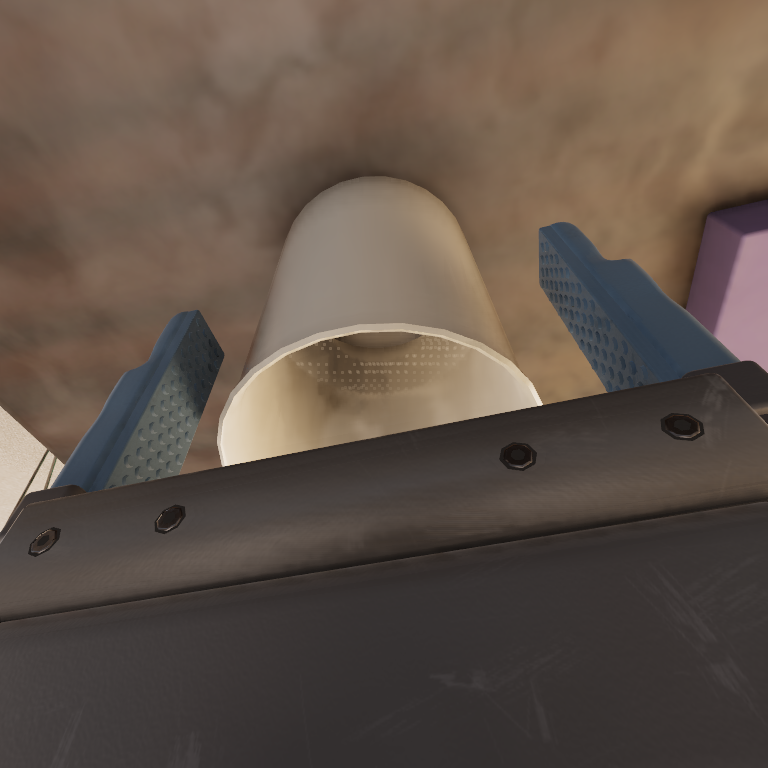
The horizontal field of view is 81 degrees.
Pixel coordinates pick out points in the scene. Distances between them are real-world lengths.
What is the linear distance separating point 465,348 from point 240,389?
130 mm

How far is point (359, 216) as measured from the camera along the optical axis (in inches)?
6.85

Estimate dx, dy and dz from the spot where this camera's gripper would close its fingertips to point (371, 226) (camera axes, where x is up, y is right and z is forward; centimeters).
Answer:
(2.9, 0.1, 1.6)

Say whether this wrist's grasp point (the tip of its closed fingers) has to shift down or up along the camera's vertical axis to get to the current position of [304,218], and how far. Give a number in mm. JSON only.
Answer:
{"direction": "up", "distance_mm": 45}

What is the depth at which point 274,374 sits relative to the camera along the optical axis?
7.77 inches

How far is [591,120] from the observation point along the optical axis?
20.0cm

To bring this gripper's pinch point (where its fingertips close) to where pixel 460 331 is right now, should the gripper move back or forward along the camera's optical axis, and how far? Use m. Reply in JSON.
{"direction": "back", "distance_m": 0.032}

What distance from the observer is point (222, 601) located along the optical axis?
5.4 cm

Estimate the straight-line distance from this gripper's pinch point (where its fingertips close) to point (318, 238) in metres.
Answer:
0.04

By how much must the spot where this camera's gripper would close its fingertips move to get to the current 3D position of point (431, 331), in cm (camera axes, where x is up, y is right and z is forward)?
(-1.6, 1.7, -3.6)

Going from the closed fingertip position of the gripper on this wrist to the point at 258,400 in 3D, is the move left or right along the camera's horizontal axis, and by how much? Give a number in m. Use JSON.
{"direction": "left", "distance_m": 0.043}

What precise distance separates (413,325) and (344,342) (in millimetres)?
160

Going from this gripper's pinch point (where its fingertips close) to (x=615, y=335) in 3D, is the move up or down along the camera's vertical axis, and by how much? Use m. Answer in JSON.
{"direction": "down", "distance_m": 0.019}

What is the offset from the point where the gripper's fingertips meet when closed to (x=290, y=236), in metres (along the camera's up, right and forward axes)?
(0.038, -0.038, 0.056)

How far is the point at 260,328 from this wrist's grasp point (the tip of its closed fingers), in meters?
0.04

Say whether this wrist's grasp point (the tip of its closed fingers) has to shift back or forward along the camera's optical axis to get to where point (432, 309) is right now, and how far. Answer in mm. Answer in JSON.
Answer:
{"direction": "back", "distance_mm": 25}

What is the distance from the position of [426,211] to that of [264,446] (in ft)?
0.38

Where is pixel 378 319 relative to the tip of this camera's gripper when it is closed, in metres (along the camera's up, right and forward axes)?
(-0.013, 0.004, -0.035)

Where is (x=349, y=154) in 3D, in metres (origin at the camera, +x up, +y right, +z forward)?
(0.105, -0.016, 0.206)

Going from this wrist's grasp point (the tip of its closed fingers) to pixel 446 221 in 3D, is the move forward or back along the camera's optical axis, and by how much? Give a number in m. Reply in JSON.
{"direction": "forward", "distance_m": 0.047}
